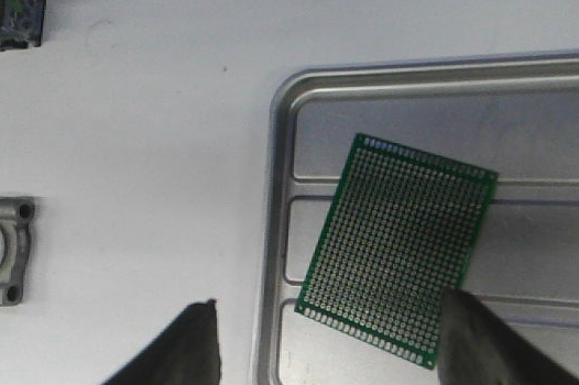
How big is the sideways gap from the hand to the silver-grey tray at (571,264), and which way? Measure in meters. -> 0.090 right
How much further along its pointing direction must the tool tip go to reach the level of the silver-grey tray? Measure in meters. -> 0.076
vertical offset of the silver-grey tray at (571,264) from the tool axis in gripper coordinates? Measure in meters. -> 0.024 down
